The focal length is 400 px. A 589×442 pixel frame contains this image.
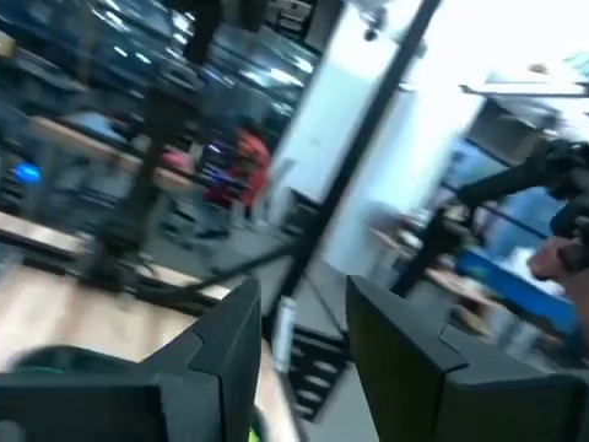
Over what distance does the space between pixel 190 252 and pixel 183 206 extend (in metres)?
0.43

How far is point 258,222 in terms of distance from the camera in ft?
11.41

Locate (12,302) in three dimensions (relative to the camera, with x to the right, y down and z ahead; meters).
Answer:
(-0.447, 0.129, 0.593)

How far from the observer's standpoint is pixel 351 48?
4937 mm

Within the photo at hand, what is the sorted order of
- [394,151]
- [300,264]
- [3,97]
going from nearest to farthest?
[300,264], [3,97], [394,151]

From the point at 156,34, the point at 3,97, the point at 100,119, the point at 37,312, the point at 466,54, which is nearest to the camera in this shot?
the point at 37,312

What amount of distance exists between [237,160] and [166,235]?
976mm

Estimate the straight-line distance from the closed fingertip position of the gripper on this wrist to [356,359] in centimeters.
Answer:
2.3

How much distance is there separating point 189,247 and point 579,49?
12.884 feet

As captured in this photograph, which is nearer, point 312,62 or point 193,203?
point 193,203

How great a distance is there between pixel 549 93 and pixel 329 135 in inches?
88.87

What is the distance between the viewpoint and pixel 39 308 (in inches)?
24.14

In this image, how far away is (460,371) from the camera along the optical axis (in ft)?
0.19

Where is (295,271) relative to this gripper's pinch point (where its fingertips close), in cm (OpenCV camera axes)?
(-0.2, 9.3, 77.8)

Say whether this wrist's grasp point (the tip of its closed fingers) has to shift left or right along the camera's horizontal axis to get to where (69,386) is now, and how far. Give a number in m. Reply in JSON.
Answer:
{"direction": "left", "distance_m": 0.022}

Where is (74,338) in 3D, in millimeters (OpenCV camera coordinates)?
(-343, 183, 590)

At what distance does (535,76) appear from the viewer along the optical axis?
12.732 ft

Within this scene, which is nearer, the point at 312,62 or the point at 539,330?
the point at 539,330

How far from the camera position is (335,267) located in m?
5.02

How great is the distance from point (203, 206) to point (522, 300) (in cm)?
325.4

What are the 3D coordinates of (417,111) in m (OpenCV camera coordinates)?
(1.425, -1.281, 4.755)

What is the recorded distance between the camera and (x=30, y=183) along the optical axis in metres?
2.20

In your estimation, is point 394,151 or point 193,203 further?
point 394,151

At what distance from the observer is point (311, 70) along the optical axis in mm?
4891

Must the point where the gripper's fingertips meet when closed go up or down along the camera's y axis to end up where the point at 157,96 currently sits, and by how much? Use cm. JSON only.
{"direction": "up", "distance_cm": 22.1}

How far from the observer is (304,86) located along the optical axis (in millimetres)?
4905

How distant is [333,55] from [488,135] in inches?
81.84
